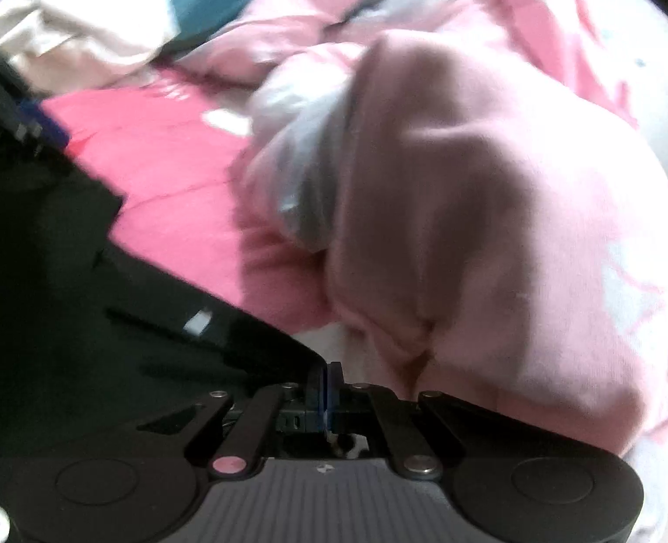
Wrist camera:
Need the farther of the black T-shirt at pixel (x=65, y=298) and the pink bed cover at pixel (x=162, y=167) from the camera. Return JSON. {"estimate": "pink bed cover"}
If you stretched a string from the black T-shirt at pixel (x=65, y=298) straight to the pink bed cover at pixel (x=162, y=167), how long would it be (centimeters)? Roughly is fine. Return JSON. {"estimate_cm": 16}
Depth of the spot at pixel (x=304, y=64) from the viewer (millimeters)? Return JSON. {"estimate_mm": 242}
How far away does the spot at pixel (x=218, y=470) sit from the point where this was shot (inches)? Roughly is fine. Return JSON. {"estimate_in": 2}
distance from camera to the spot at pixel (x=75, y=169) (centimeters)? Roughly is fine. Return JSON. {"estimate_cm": 18}
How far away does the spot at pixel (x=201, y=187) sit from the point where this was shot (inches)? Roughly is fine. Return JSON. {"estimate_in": 10}
